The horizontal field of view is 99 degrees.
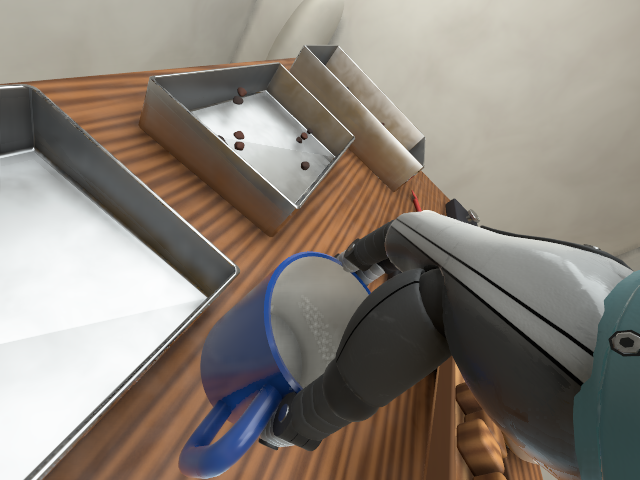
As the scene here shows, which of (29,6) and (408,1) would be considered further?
(408,1)

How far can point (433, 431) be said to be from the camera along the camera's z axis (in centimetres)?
30.6

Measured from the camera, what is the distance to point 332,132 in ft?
2.498

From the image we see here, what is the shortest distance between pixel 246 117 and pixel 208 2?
1.488 metres

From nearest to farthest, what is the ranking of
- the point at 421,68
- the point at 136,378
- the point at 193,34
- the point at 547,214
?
the point at 136,378 → the point at 193,34 → the point at 421,68 → the point at 547,214

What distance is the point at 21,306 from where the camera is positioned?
0.241 metres

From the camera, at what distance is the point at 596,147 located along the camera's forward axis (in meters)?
1.749

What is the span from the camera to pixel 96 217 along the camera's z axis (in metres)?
0.317

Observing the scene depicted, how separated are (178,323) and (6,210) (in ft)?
0.656

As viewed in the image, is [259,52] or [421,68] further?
[259,52]

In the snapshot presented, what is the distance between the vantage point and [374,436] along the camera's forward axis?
1.296 ft

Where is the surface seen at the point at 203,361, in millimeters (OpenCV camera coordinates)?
(-76, 80, 177)

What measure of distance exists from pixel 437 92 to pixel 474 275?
7.188ft

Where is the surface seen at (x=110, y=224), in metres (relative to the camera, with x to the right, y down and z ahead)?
(-0.250, -0.018, 0.323)

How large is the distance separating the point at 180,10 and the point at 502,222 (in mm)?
2579

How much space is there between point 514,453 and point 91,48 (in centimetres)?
200.0

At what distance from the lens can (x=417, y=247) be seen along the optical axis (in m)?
0.099

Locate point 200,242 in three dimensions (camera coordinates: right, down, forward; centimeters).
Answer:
(-13.1, 0.3, 29.6)

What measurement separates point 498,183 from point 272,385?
7.915ft

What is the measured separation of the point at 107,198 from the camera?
31.7 centimetres

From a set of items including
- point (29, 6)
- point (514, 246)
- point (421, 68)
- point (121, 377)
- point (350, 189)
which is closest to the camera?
point (514, 246)

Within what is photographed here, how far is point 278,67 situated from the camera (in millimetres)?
711

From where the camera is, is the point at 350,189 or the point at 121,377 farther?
the point at 350,189
